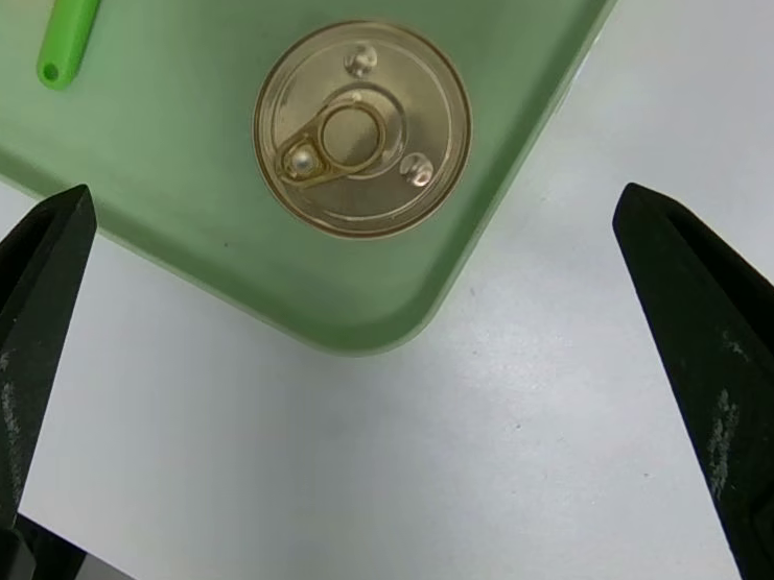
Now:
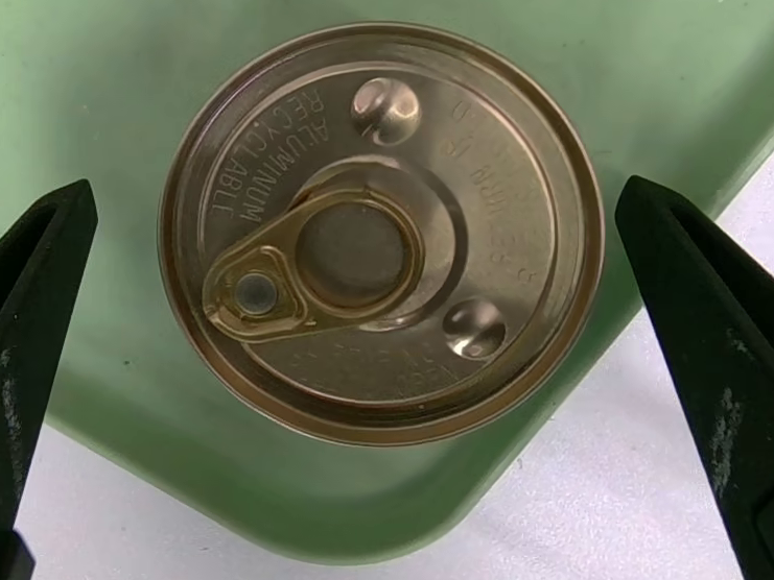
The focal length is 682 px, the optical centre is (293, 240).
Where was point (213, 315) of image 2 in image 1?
[282, 176]
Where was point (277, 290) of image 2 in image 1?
[313, 159]
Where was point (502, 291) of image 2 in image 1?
[428, 148]
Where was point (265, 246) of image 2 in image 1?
[306, 136]
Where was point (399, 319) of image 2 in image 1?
[378, 169]
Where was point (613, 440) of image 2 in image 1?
[529, 268]
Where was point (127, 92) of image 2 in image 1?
[224, 77]
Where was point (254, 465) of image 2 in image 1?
[308, 303]
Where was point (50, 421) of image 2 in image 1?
[182, 280]
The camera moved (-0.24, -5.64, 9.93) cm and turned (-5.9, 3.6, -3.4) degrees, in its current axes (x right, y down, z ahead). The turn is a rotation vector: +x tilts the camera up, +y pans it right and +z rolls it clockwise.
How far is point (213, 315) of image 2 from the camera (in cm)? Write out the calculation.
Match in image 1: (282, 176)
Lens distortion: small
With the camera's turn undone = (282, 176) rotated by (5.9, -3.6, 3.4) degrees = (245, 102)
Parallax in y = 102 - 315 = -213 px
Pixels from centre = 102 - 240 = -138 px
Depth = (focal length * move down - pixels from centre * move ahead) / parallax = (682 * (-5.64) - (-138) * 9.93) / (-213) = (-3846.48 - (-1370.34)) / (-213) = -2476.14 / (-213) = 11.6 cm
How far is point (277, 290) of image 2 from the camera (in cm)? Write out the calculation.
Match in image 1: (313, 159)
Lens distortion: small
With the camera's turn undone = (313, 159) rotated by (5.9, -3.6, 3.4) degrees = (277, 87)
Parallax in y = 87 - 290 = -203 px
Pixels from centre = 87 - 240 = -153 px
Depth = (focal length * move down - pixels from centre * move ahead) / parallax = (682 * (-5.64) - (-153) * 9.93) / (-203) = (-3846.48 - (-1519.29)) / (-203) = -2327.19 / (-203) = 11.5 cm
